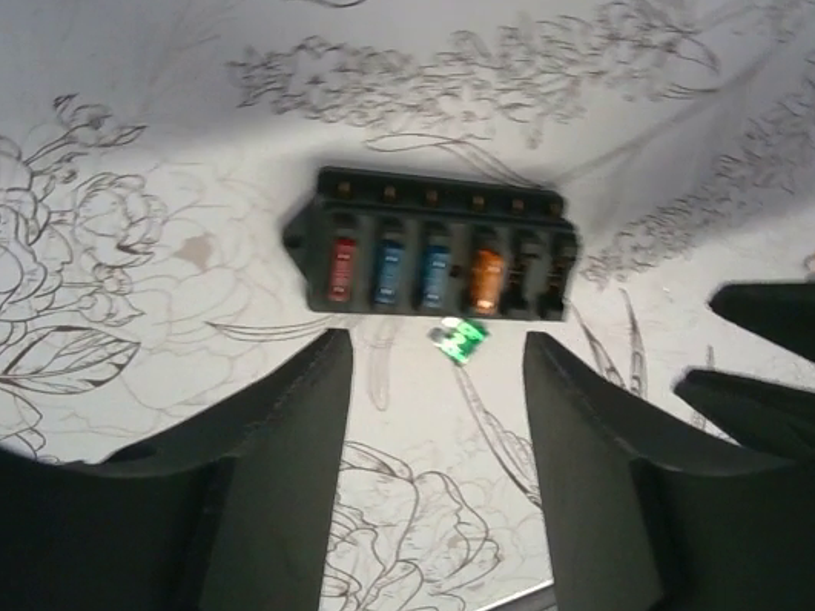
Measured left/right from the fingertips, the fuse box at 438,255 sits 0.5 centimetres right.
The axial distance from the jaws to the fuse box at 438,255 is 5.6 centimetres.
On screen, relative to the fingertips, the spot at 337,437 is lower.
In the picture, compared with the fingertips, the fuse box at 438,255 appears higher.
